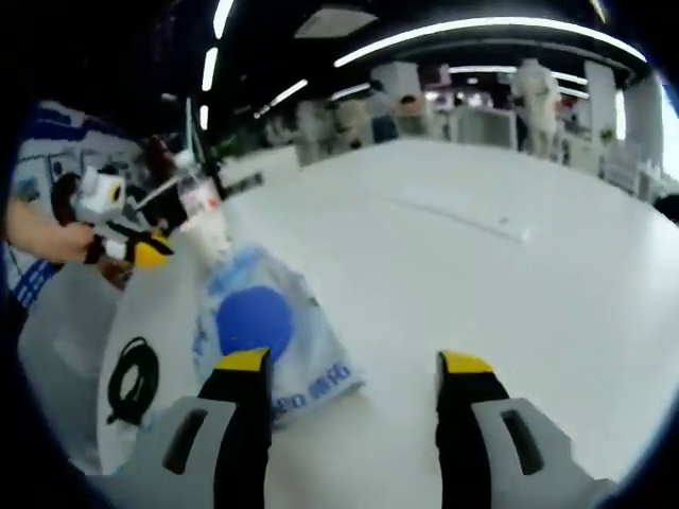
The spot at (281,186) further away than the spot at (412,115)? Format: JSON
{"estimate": false}
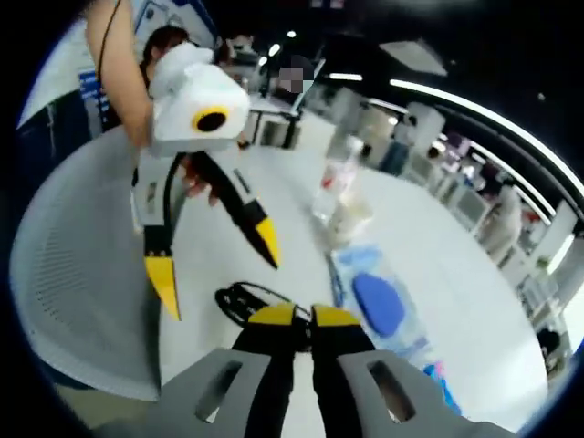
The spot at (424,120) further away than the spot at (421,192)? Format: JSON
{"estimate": true}
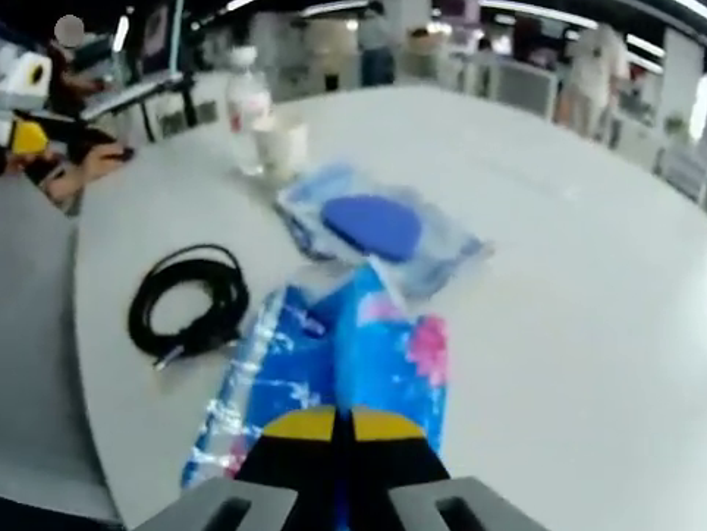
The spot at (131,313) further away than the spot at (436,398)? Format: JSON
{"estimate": true}
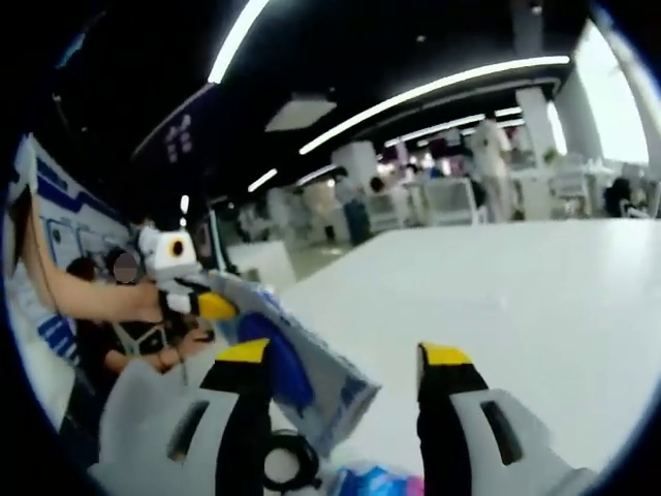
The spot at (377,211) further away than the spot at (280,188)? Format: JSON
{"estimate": false}
